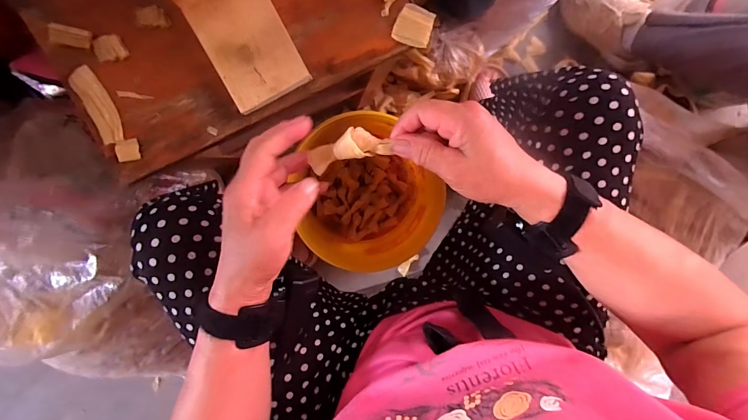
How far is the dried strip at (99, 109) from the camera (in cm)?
34.3
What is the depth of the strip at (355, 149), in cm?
29.6
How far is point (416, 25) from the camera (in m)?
0.354
